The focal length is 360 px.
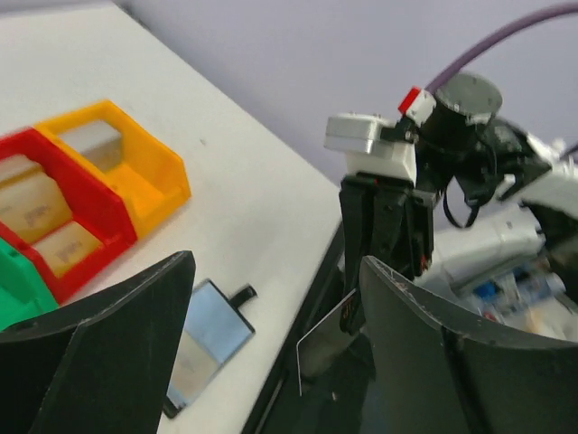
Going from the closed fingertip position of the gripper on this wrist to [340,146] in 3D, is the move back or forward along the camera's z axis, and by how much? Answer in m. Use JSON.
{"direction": "forward", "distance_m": 0.109}

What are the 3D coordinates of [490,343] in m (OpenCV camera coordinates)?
(0.035, 0.021, 0.060)

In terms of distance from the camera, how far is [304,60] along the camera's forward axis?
29.30 inches

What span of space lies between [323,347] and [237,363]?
23.4cm

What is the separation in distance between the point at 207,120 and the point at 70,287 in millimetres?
449

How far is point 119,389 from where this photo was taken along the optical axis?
87 millimetres

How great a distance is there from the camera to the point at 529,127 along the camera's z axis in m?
0.644

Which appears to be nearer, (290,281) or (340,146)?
(340,146)

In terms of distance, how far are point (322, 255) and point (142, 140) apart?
0.372 meters

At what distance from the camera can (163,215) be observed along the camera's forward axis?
499 millimetres

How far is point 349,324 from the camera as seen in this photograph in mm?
294

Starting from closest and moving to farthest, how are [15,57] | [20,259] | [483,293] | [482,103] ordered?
[482,103]
[20,259]
[15,57]
[483,293]

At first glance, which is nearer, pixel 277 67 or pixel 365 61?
pixel 365 61

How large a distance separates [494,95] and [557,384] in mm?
305

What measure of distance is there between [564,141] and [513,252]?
283mm

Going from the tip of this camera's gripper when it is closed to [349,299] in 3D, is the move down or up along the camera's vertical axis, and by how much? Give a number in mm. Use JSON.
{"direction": "down", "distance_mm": 48}

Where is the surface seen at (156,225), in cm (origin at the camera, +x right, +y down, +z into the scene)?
(-18.1, 0.6, 49.1)

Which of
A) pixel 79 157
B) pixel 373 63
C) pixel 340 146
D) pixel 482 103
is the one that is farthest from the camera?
pixel 373 63

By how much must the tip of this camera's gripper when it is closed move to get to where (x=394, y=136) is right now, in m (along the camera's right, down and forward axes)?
(0.078, -0.075, 0.092)

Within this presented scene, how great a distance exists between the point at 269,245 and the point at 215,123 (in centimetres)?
29.4

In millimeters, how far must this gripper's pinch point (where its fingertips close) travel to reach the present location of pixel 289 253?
490

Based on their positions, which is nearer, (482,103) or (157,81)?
(482,103)

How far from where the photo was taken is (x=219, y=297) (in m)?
0.504

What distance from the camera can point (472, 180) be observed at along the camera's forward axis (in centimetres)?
34.7

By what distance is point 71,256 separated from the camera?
1.416 feet

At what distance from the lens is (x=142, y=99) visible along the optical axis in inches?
26.08

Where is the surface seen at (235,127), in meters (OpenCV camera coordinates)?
(-0.112, -0.202, 0.765)
